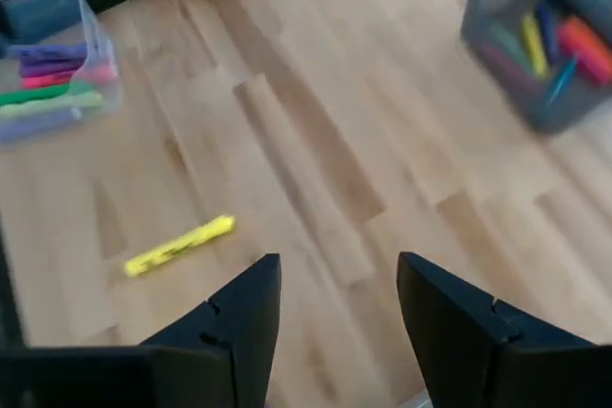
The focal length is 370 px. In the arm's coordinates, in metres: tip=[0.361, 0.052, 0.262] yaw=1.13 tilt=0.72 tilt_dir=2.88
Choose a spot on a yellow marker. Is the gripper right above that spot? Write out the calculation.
Yellow marker: pixel (178, 246)
Going straight down, the gripper lands at: (362, 317)
Error right in the picture ≈ -0.188 m
Error up in the picture ≈ 0.072 m
Picture right, in the arm's axes = (cos(yaw), sin(yaw)) = (cos(1.13), sin(1.13)) = (0.427, 0.904)
Picture up, in the arm's axes = (-sin(yaw), cos(yaw)) = (-0.904, 0.427)
Move = error right · picture right + error up · picture up = -0.188 · (0.427, 0.904) + 0.072 · (-0.904, 0.427) = (-0.145, -0.139) m
Target = tip + move = (0.361, 0.052) + (-0.145, -0.139) = (0.216, -0.087) m
Length of the move = √((-0.145)² + (-0.139)²) = 0.201 m
Lined up (within 0.02 m)? 0.201 ≥ 0.02, so no
